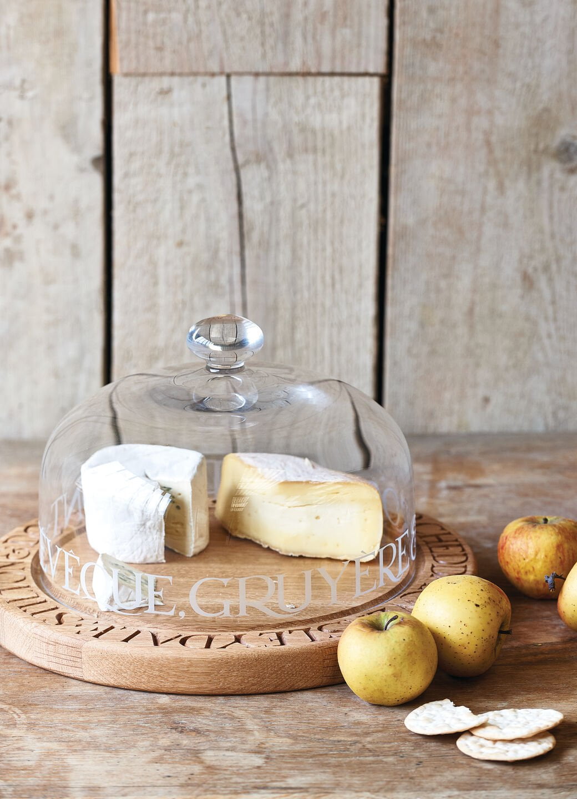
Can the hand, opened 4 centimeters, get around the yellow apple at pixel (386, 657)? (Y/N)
N
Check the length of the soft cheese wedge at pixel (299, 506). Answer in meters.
0.117
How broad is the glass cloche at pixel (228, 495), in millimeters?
256
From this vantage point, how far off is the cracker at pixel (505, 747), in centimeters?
76.0
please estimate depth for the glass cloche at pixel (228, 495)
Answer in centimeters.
93.8
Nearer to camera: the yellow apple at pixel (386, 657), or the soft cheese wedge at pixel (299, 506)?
yellow apple
